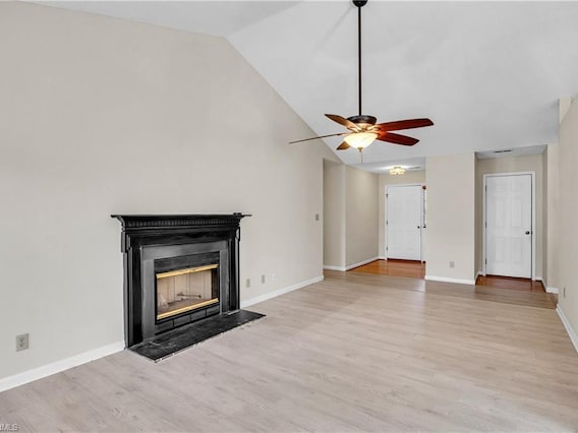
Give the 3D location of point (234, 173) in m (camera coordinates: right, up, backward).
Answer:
(-0.69, 0.55, -4.42)

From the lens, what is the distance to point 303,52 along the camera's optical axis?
409cm

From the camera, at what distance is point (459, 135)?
5.21 metres

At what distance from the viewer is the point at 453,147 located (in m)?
5.65

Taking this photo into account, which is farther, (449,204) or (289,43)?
(449,204)

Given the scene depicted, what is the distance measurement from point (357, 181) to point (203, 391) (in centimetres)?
593

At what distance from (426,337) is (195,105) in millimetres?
3536

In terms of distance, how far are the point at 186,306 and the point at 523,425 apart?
3.19m

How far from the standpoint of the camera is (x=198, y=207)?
3.98m

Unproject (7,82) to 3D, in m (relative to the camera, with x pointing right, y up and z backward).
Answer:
(-2.07, 0.99, -2.60)

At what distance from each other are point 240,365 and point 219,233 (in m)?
1.69

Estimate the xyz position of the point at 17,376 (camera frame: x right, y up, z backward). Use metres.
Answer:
(-2.03, -1.20, -2.64)

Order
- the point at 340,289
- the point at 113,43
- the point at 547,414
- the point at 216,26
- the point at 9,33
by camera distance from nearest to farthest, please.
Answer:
1. the point at 547,414
2. the point at 9,33
3. the point at 113,43
4. the point at 216,26
5. the point at 340,289

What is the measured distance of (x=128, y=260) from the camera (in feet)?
10.7

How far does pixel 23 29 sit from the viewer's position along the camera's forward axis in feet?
8.77

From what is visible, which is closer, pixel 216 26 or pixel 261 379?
pixel 261 379

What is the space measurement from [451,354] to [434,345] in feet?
0.72

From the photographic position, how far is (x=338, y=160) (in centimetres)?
671

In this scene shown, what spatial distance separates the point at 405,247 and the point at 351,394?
6.53 metres

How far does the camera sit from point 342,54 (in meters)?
3.96

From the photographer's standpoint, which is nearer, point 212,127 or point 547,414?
point 547,414

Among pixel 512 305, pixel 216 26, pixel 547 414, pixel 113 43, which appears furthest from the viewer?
pixel 512 305

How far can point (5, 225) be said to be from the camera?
8.47ft
